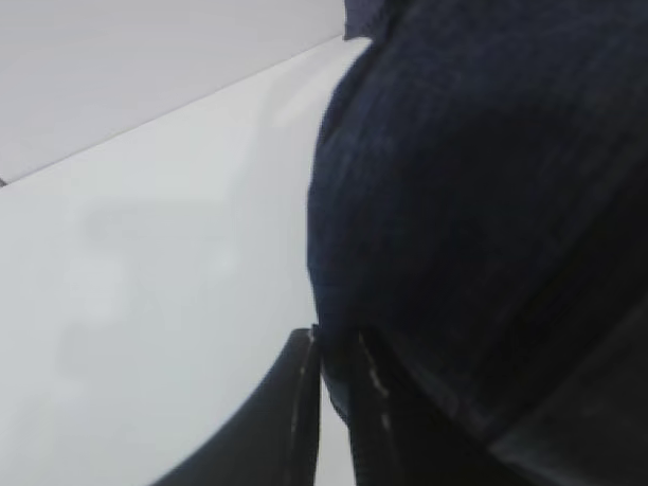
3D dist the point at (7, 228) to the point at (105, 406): 15.9 centimetres
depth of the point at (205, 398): 24.2 centimetres
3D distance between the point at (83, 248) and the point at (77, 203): 4.0 centimetres
